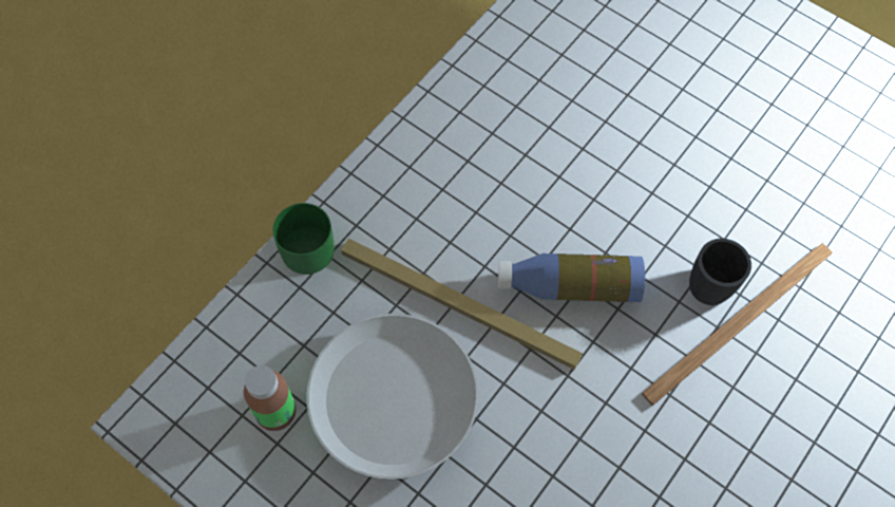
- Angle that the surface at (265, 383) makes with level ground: 0°
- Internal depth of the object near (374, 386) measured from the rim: 1.8 centimetres
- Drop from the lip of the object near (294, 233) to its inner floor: 5.2 centimetres
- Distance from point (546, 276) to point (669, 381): 17.3 centimetres
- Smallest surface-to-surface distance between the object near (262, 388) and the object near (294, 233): 13.6 centimetres
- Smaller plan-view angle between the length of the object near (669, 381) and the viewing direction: 49°
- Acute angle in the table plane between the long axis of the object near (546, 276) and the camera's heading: 90°
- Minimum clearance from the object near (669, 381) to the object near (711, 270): 1.8 centimetres
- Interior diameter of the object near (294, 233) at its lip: 6.1 centimetres
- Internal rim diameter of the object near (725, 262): 4.9 centimetres
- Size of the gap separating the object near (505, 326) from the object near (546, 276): 2.3 centimetres
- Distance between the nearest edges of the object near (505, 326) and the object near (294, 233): 0.9 centimetres
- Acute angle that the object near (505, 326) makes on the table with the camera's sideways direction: 28°
